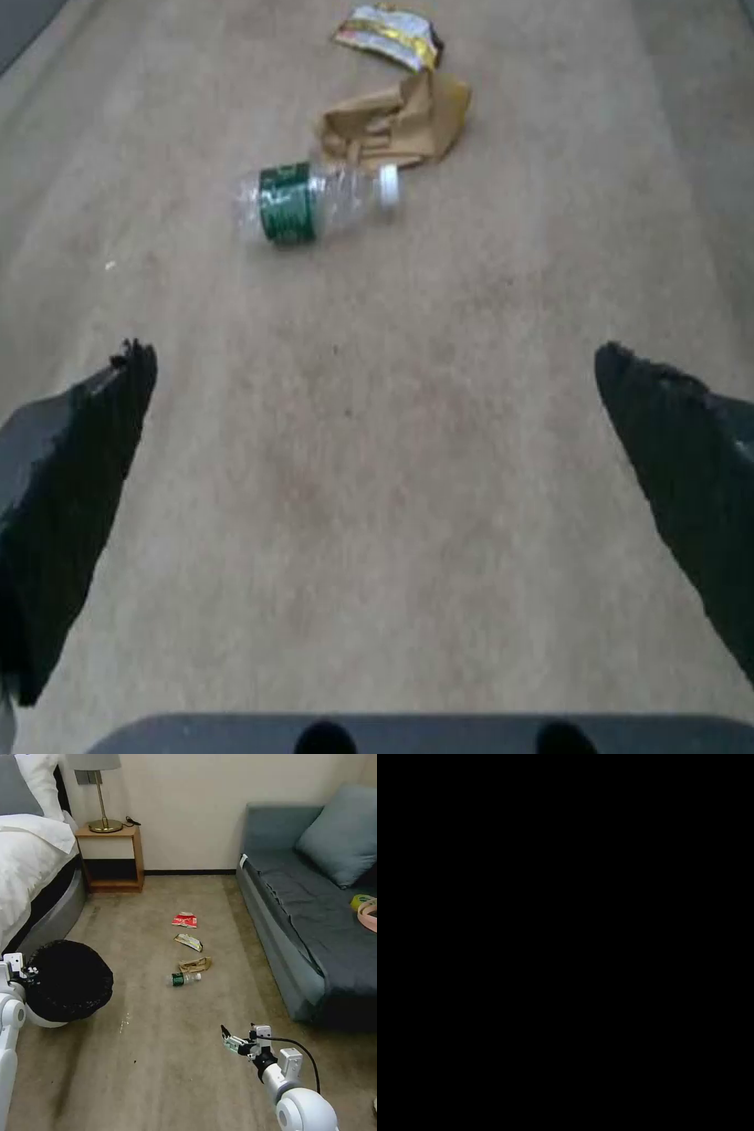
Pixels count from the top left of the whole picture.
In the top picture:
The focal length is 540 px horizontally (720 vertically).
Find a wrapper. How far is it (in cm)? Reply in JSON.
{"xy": [386, 35], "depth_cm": 75.6}
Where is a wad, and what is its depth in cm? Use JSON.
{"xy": [399, 122], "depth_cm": 60.3}
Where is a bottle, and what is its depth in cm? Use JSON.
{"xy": [310, 198], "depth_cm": 55.1}
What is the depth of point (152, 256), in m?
0.637
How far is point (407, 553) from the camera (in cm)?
39.1
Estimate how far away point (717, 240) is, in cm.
47.7
